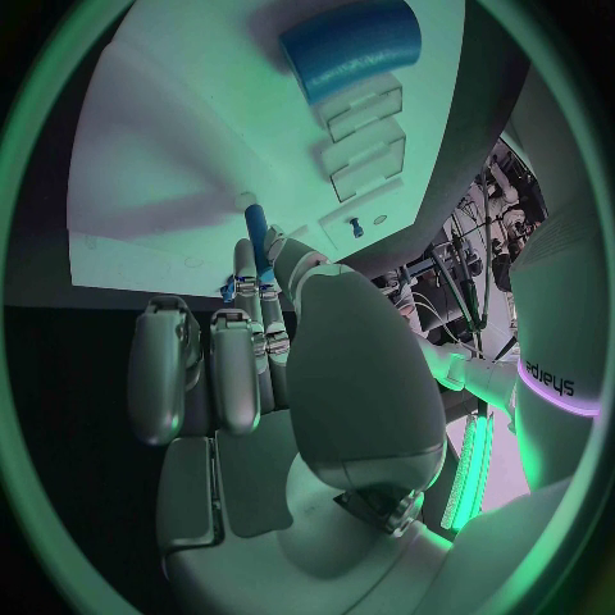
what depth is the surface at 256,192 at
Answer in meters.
0.13

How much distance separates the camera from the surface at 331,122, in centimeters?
8

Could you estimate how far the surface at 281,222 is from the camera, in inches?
7

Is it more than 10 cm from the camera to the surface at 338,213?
Yes.

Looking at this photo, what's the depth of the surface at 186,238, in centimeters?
14

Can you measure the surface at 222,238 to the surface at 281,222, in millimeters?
67

